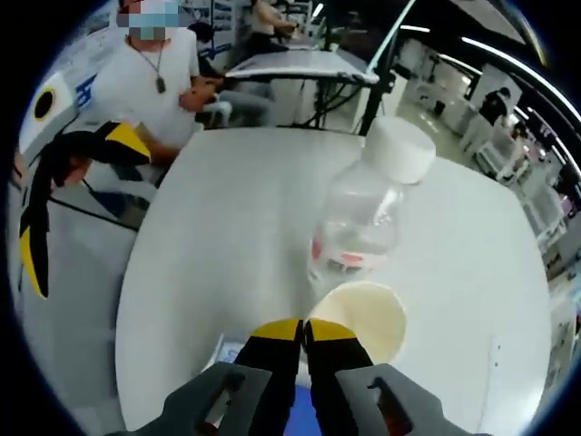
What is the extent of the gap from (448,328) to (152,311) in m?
0.386

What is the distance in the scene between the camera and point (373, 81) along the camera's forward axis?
241 millimetres

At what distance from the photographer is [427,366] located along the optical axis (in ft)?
0.496

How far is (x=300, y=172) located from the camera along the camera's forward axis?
0.987ft

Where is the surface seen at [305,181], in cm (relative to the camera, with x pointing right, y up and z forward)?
(0.9, 7.0, 29.0)

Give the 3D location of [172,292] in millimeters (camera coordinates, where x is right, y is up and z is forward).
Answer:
(-151, -78, 183)

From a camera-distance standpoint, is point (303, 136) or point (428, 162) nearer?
point (428, 162)

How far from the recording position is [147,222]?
22.7cm

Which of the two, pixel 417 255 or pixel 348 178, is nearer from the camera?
pixel 348 178

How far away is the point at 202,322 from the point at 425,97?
4.552 metres

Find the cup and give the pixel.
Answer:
(363, 318)

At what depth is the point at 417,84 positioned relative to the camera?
259.9cm

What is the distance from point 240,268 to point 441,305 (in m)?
0.272

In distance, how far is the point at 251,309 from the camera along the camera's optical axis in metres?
0.186

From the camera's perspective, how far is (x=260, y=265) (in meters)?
0.213

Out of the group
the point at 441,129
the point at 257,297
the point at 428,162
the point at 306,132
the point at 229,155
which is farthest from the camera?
the point at 441,129

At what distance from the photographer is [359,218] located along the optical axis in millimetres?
95

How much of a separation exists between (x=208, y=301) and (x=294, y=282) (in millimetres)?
100
